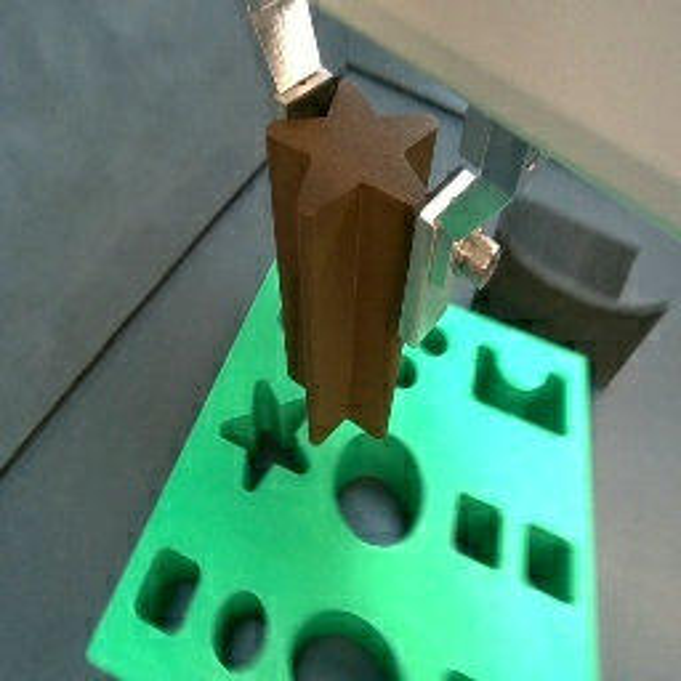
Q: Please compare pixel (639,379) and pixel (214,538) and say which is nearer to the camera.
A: Pixel (214,538)
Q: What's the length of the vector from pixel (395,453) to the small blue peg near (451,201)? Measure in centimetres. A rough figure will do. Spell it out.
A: Not in view
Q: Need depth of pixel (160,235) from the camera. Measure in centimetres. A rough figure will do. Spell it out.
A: Thirty-seven centimetres
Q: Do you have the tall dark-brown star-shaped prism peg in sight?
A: Yes
